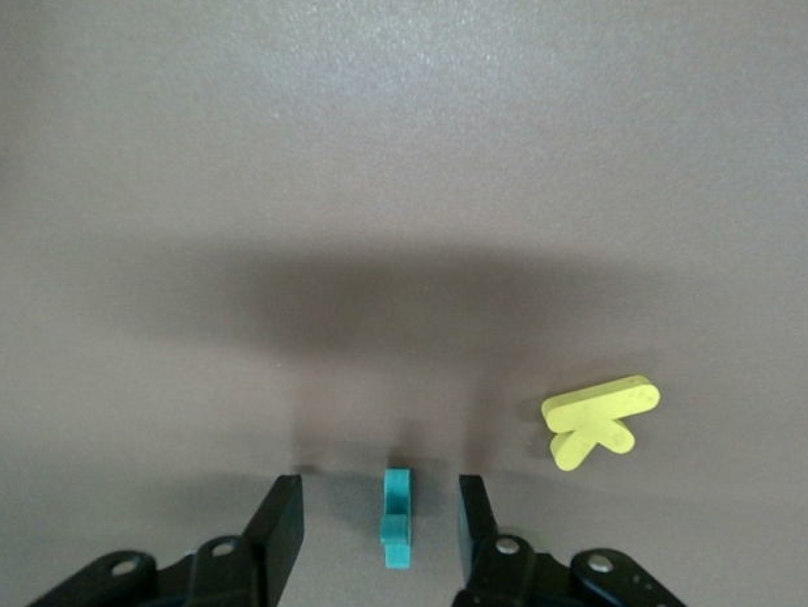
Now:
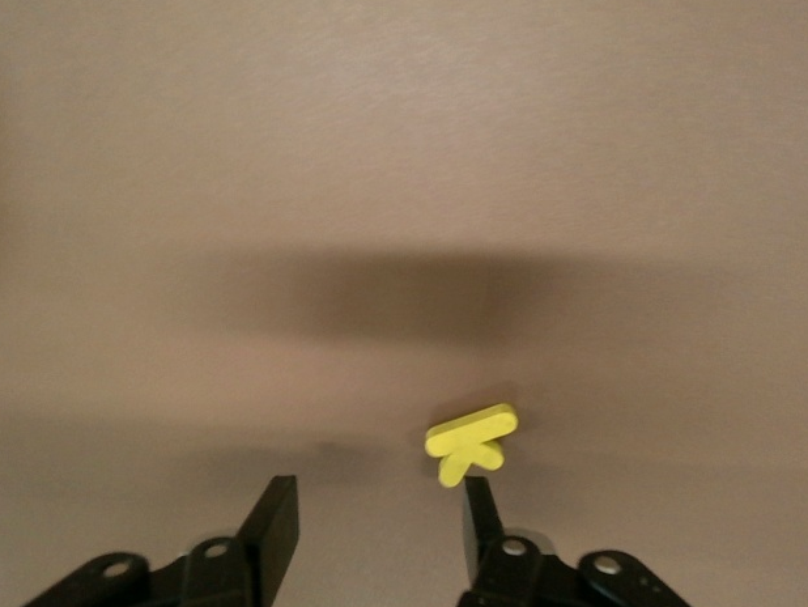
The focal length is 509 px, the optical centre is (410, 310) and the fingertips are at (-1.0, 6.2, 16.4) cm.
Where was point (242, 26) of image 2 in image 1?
out of view
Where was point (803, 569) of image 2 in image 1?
out of view
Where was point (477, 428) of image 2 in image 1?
[612, 401]
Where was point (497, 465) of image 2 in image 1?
[626, 448]
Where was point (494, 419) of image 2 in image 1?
[633, 392]
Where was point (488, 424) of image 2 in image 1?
[625, 397]
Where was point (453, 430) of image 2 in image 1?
[581, 402]
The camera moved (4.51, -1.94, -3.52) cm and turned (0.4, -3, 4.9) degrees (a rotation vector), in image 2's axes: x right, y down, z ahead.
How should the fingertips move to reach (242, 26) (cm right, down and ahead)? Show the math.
Same point in image 1: out of view, so can't triangulate
Estimated depth ≈ 15.4 cm
Right of the camera ≈ -5.2 cm
Down from the camera ≈ -8.7 cm
From the fingertips = (right, down, depth) - fingertips = (-5.2, -8.7, 15.4) - (-1.0, 6.2, 16.4) = (-4.2, -14.9, -1.0) cm
Is that point where the fingertips would close? no
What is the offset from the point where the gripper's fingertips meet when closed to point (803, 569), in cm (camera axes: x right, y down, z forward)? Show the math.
Same point in image 1: out of view, so can't triangulate
Estimated depth ≈ 19.9 cm
Right of the camera ≈ 15.5 cm
Down from the camera ≈ 10.2 cm
From the fingertips = (right, down, depth) - fingertips = (15.5, 10.2, 19.9) - (-1.0, 6.2, 16.4) = (16.5, 4.0, 3.5) cm
Is that point where the fingertips would close? no
